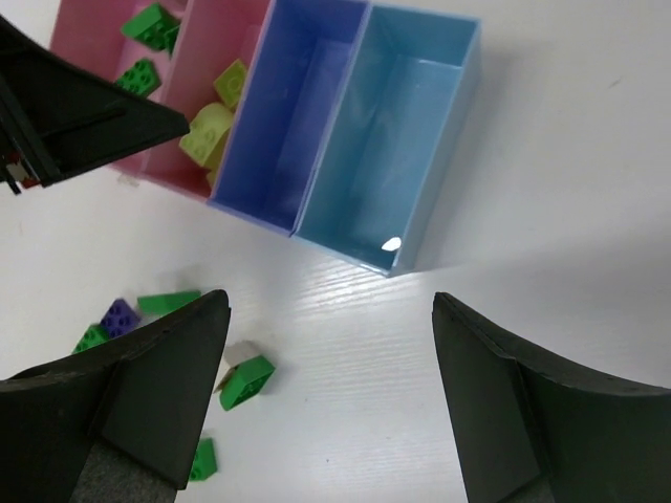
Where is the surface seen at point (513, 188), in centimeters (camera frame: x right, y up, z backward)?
(12.5, 4.5, -30.3)

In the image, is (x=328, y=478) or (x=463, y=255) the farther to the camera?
(x=328, y=478)

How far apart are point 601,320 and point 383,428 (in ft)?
0.597

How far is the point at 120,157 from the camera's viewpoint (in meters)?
0.239

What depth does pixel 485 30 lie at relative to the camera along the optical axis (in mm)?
312

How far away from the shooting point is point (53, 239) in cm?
46.5

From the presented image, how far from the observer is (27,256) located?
1.571ft

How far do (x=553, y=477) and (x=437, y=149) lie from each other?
0.215m

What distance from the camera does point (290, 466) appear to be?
35.8cm

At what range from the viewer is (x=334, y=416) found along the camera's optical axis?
1.133 ft

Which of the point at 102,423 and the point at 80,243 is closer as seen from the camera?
the point at 102,423

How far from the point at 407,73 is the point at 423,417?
0.273 m

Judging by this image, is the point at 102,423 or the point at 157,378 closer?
the point at 102,423

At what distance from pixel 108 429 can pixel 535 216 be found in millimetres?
293

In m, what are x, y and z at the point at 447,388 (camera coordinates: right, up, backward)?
(0.032, -0.044, -0.128)

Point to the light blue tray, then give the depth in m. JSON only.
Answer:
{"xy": [405, 158], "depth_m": 0.328}

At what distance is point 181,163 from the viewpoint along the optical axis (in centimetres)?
36.1

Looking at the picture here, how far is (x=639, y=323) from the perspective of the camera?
274 millimetres
